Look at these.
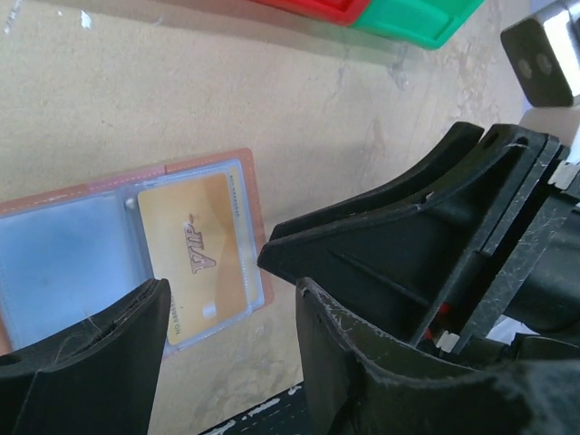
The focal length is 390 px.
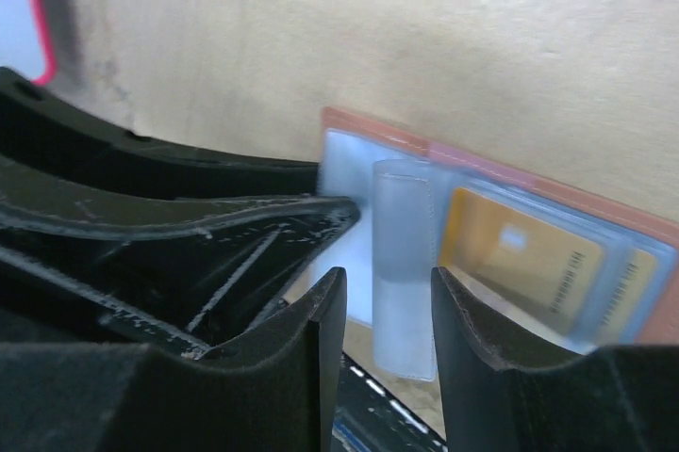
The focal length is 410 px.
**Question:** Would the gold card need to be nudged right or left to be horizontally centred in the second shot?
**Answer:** Left.

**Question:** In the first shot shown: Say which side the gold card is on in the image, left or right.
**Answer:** Left.

